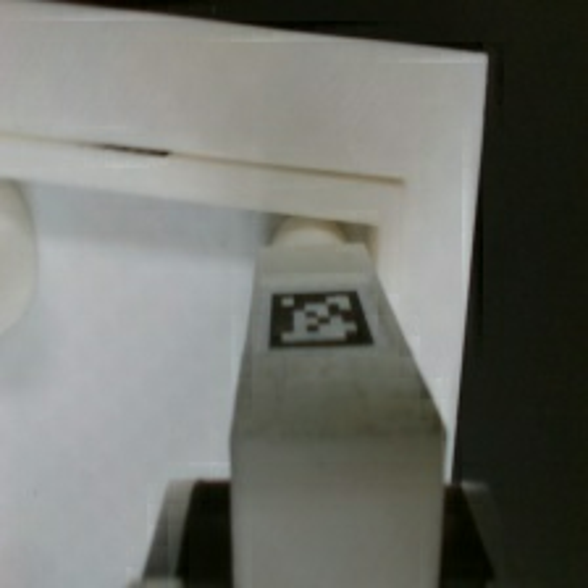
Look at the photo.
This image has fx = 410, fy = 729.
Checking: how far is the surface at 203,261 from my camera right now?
14.9 centimeters
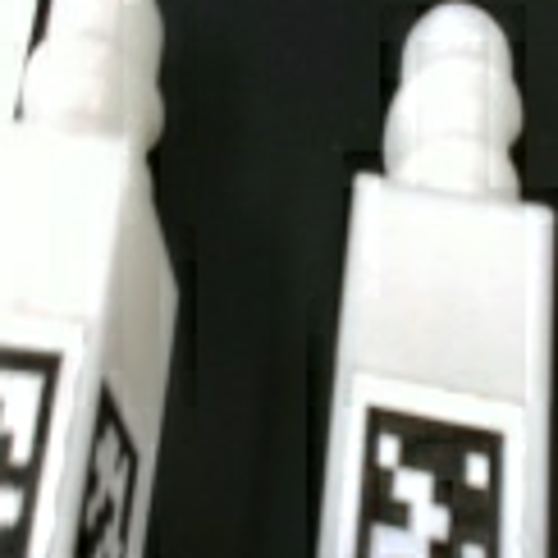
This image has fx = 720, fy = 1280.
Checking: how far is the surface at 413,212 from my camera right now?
10.7 centimeters
